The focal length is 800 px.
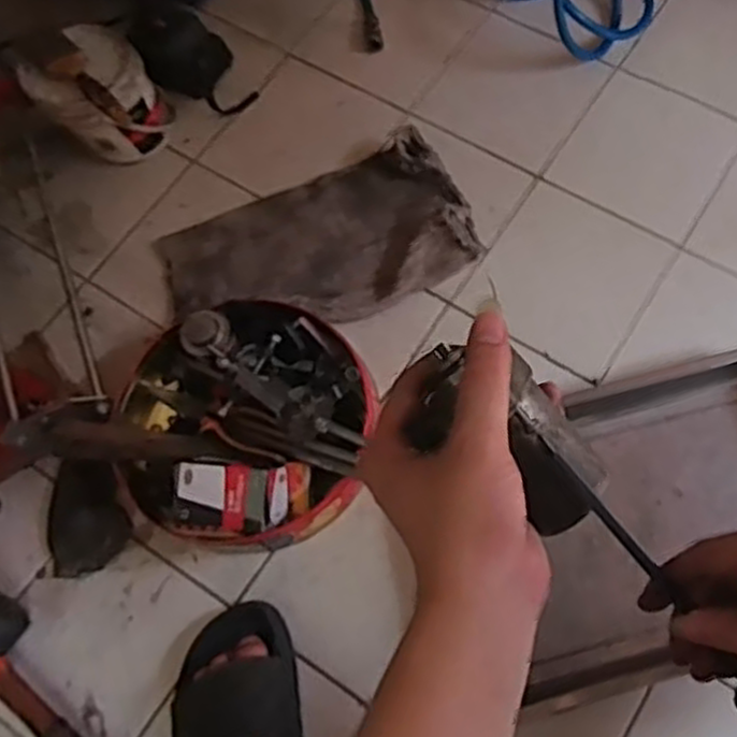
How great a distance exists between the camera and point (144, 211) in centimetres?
105.6

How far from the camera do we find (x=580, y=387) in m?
0.852

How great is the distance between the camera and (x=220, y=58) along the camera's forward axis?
1.081m

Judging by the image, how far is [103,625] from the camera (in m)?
0.900

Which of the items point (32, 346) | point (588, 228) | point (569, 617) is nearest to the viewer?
point (569, 617)

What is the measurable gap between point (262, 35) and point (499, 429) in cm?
91.5

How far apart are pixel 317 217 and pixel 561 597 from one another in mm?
514

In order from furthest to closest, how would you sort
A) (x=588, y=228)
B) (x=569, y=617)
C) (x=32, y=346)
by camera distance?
(x=32, y=346), (x=588, y=228), (x=569, y=617)

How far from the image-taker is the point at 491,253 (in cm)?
92.7

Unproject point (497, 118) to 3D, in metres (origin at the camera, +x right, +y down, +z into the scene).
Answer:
(0.166, -0.313, 0.962)

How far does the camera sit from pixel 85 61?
3.229 feet

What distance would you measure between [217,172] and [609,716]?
2.544 ft

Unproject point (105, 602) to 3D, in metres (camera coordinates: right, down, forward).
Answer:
(-0.250, 0.233, 0.907)

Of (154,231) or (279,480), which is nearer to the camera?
(279,480)

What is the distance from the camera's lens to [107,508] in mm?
923

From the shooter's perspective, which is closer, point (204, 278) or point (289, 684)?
point (289, 684)

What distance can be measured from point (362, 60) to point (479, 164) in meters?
0.226

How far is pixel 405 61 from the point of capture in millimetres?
1040

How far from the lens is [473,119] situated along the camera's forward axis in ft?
3.206

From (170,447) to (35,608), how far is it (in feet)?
0.687

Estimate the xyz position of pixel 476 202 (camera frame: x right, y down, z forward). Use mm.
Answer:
(138, -205, 956)

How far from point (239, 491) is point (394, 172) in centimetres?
41.7

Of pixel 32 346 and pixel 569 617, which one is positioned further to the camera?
pixel 32 346
